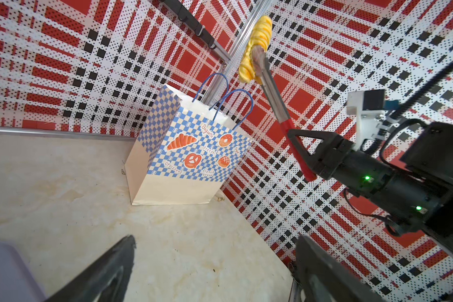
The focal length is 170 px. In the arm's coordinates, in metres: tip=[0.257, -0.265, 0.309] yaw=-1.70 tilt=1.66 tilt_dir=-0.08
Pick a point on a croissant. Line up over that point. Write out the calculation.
Croissant: at (184, 140)
Going straight down, the gripper lands: below the image
Offset right in the image ≈ -0.035 m
Offset up in the image ≈ 0.320 m
Image right, in the arm's axes = (cos(yaw), sin(yaw)) = (cos(-1.70), sin(-1.70)) = (-0.129, -0.992)
Image up, in the arm's axes = (-sin(yaw), cos(yaw)) = (0.992, -0.129)
Move = offset right × image right + offset up × image up = -0.035 × (-0.129, -0.992) + 0.320 × (0.992, -0.129) = (0.322, -0.007) m
New position = tip + move = (0.257, -0.265) + (0.322, -0.007) = (0.579, -0.272) m
Distance to move = √(0.322² + (-0.007)²) = 0.322 m
Lined up before the move (within 0.02 m)? 0.322 ≥ 0.02, so no
